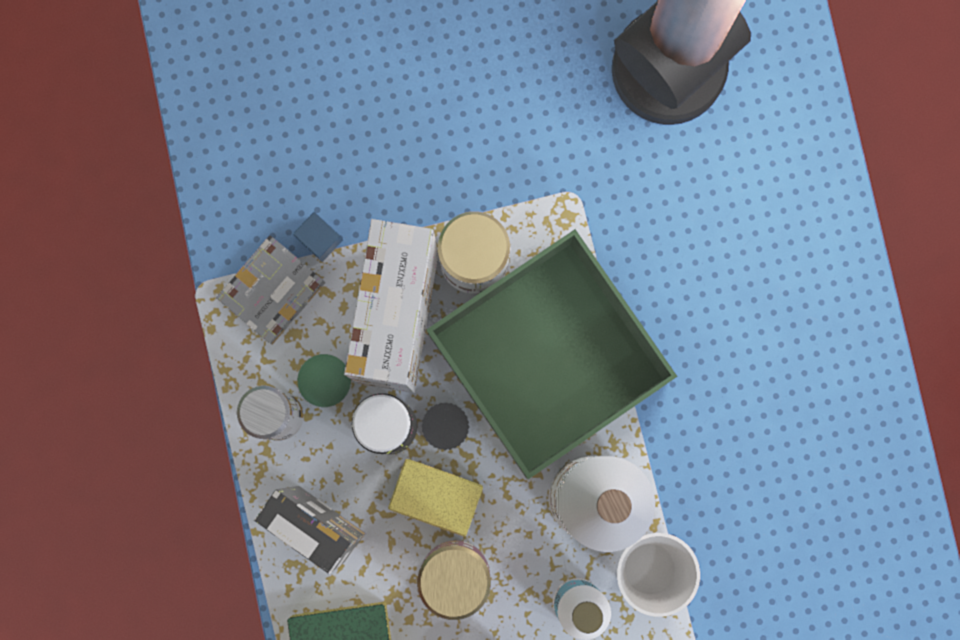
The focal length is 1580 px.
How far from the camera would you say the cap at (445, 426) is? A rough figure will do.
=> 1.7 meters.
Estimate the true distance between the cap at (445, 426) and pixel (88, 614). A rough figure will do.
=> 1.2 meters.
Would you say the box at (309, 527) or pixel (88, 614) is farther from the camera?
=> Pixel (88, 614).
